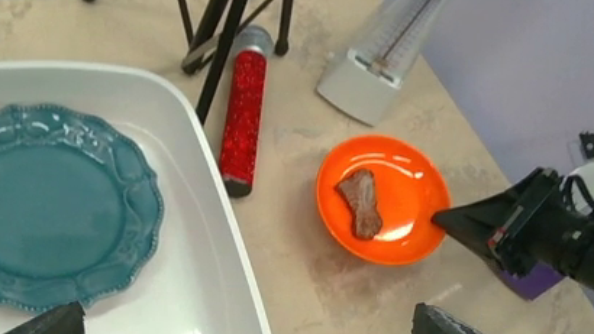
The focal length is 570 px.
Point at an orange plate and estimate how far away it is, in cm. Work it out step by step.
Location: (410, 188)
Edges: (333, 150), (432, 249)
Size in pixels = √((432 − 333)² + (249 − 150)²) = 140 px
Physical size ≈ 15.0 cm
Depth = focal length × physical size / size in pixels = 570 × 15.0 / 140 = 61.1 cm
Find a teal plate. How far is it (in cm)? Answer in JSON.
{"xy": [38, 203], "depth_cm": 50.0}
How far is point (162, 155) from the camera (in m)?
0.572
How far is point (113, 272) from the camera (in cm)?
48.7
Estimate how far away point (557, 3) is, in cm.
71.9
